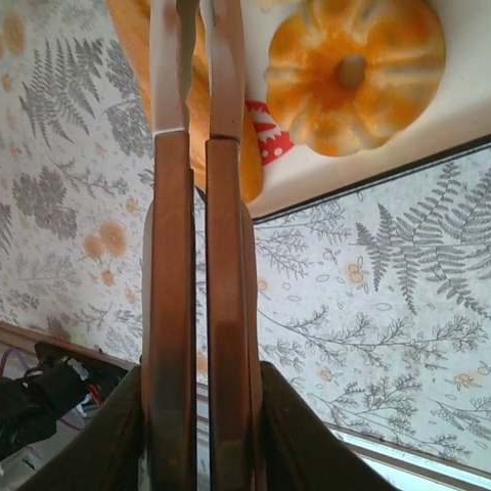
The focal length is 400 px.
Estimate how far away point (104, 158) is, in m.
0.40
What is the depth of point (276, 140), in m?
0.28
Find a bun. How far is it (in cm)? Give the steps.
Pixel: (353, 69)
Edge pixels: (265, 78), (440, 78)
Size in the image = 440 - 265 = 175 px
Real size ≈ 8.6 cm
Depth = focal length · real size / size in the image = 400 · 8.6 / 175 = 19.7 cm
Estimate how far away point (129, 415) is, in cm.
6.8
